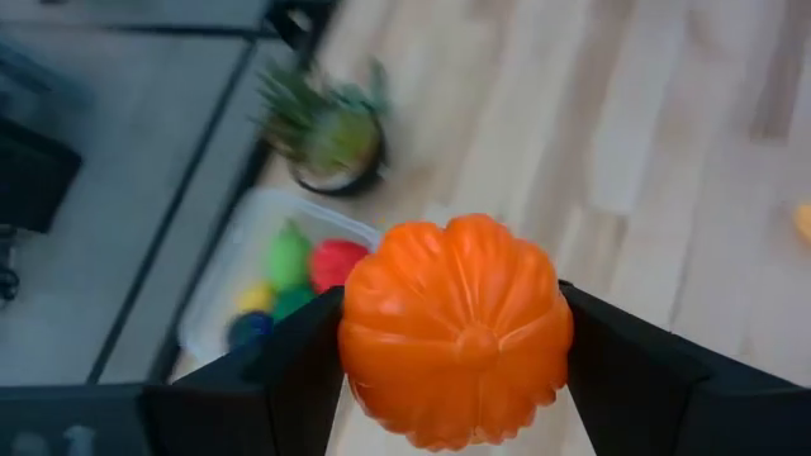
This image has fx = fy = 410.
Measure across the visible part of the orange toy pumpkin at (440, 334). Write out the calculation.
True size ≈ 4.9 cm
Edge pixels: (340, 347), (572, 318)
Size in pixels = √((572 - 340)² + (347 - 318)²) = 234 px
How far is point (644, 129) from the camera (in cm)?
34.6
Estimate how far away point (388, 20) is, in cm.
50.4
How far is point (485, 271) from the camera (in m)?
0.082
